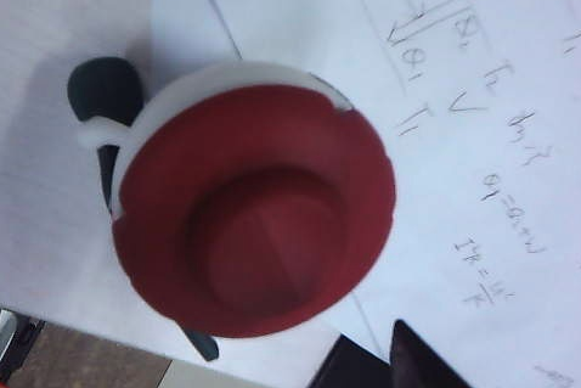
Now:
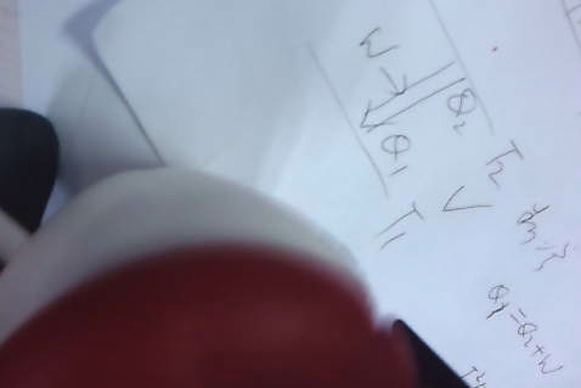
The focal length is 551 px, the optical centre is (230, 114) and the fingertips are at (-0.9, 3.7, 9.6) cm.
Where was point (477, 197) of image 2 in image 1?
[476, 102]
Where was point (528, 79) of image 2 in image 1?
[519, 11]
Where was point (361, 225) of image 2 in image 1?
[385, 117]
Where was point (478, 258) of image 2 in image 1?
[475, 150]
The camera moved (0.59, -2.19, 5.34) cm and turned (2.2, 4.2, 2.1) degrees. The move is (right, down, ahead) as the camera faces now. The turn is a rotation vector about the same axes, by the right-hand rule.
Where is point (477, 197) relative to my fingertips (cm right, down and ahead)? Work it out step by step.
Same point in image 1: (476, 102)
Lens distortion: small
Without the rotation = (476, 102) rotated by (-2.2, -4.2, -2.1) degrees = (429, 115)
Disparity in y = 115 − 197 = -82 px
Pixels from centre = 115 − 114 = 1 px
Depth = (focal length × move down − pixels from centre × move ahead) / disparity = (551 × (-2.19) − 1 × 5.34) / (-82) = (-1206.69 − 5.34) / (-82) = -1212.03 / (-82) = 14.8 cm
Right of the camera = (x − centre x) × depth / focal length = (477 − 230) × 14.8 / 551 = 6.6 cm
Down from the camera = (y − centre y) × depth / focal length = (197 − 114) × 14.8 / 551 = 2.2 cm
From the fingertips = (right, down, depth) − fingertips = (6.6, 2.2, 14.8) − (-0.9, 3.7, 9.6) = (7.5, -1.5, 5.2) cm
Between the fingers? no
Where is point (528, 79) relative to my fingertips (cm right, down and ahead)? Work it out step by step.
Same point in image 1: (519, 11)
Lens distortion: small
Without the rotation = (519, 11) rotated by (-2.2, -4.2, -2.1) degrees = (464, 27)
Disparity in x = 464 − 528 = -64 px
Pixels from centre = 464 − 230 = 234 px
Depth = (focal length × move right − pixels from centre × move ahead) / disparity = (551 × 0.59 − 234 × 5.34) / (-64) = (325.09 − 1249.56) / (-64) = -924.47 / (-64) = 14.4 cm
Right of the camera = (x − centre x) × depth / focal length = (528 − 230) × 14.4 / 551 = 7.8 cm
Down from the camera = (y − centre y) × depth / focal length = (79 − 114) × 14.4 / 551 = -0.9 cm
From the fingertips = (right, down, depth) − fingertips = (7.8, -0.9, 14.4) − (-0.9, 3.7, 9.6) = (8.7, -4.6, 4.8) cm
Between the fingers? no
